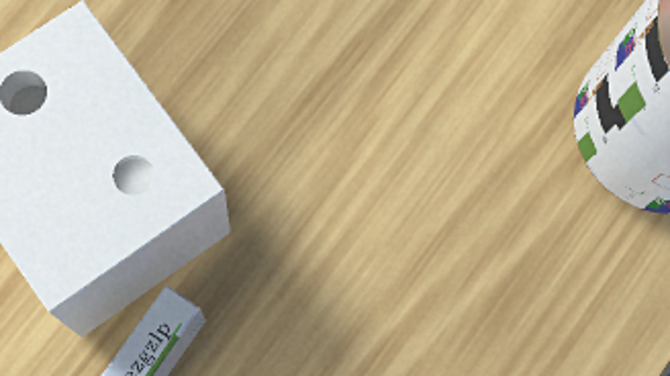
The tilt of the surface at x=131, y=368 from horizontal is 0 deg.
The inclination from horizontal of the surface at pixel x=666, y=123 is 90 deg.
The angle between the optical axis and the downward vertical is 15 deg.
